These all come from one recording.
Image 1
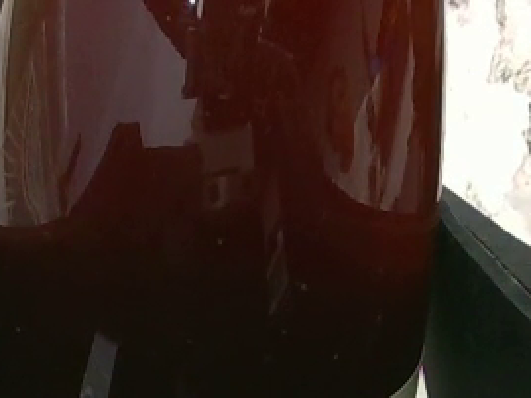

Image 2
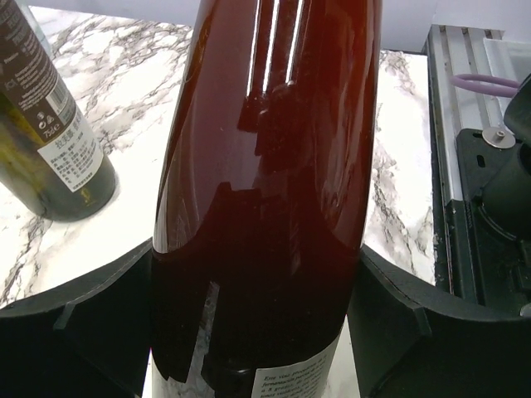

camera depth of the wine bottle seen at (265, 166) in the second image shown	0.083 m
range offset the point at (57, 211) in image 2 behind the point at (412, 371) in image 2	0.182 m
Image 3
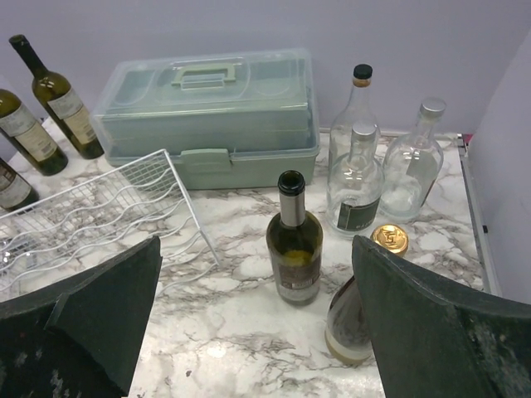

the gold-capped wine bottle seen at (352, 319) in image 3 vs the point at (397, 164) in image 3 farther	The point at (397, 164) in image 3
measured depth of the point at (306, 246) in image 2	0.091 m
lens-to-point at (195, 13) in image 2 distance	0.488 m
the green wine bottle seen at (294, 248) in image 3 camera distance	0.403 m
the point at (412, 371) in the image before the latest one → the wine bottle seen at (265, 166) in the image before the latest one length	0.059 m
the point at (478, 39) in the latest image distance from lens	0.588 m
